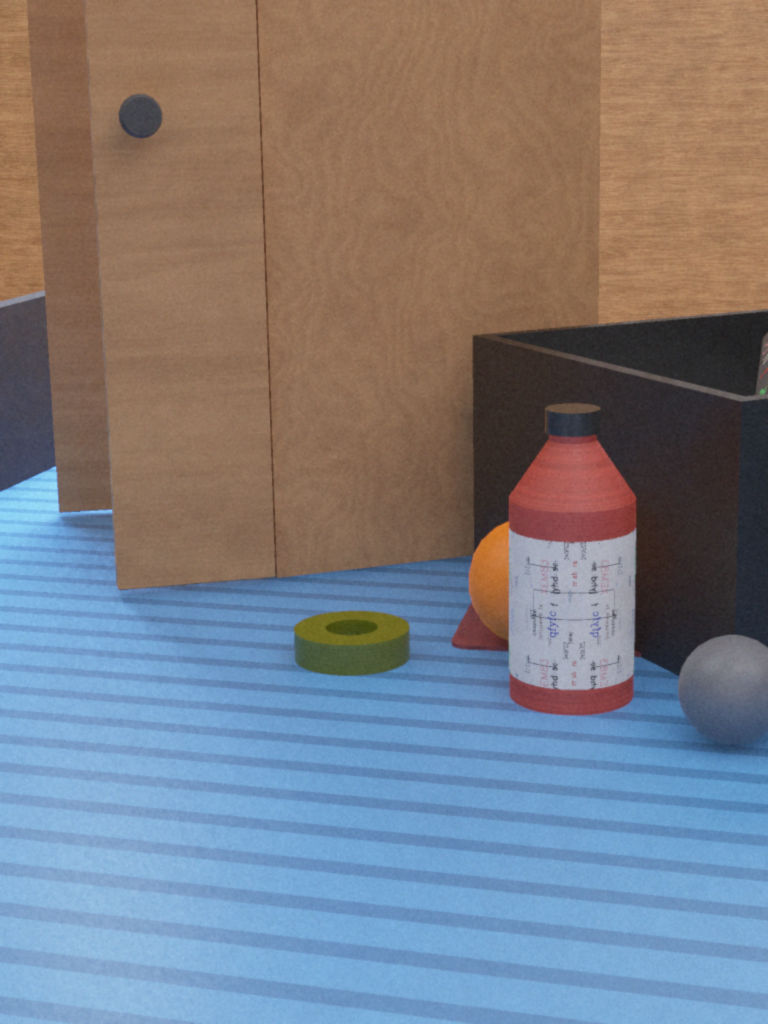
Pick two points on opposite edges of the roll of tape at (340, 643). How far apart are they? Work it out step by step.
True size ≈ 6.9 cm
Opposite edges: (294, 643), (409, 643)
Size in pixels = 409 - 294 = 115 px
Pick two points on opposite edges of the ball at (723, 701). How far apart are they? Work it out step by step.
True size ≈ 5.4 cm
Opposite edges: (723, 636), (723, 742)
Size in pixels = 742 - 636 = 106 px
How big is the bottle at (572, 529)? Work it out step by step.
True size ≈ 17.1 cm
Opposite edges: (572, 403), (572, 715)
Size in pixels = 715 - 403 = 312 px
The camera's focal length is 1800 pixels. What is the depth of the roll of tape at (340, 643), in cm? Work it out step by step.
Distance = focal length * true size / size in pixels = 1800 * 6.9 / 115 = 108.0 cm
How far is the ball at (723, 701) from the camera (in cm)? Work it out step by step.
Distance = focal length * true size / size in pixels = 1800 * 5.4 / 106 = 91.7 cm
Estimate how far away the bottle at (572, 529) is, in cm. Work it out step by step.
Distance = focal length * true size / size in pixels = 1800 * 17.1 / 312 = 98.7 cm
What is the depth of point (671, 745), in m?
0.939
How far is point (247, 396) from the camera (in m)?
1.218
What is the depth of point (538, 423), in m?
1.158
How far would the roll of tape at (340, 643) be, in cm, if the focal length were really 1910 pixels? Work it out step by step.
Distance = focal length * true size / size in pixels = 1910 * 6.9 / 115 = 114.6 cm
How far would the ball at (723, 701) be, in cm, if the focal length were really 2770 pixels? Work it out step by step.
Distance = focal length * true size / size in pixels = 2770 * 5.4 / 106 = 141.1 cm
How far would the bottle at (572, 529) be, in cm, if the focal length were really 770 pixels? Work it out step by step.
Distance = focal length * true size / size in pixels = 770 * 17.1 / 312 = 42.2 cm
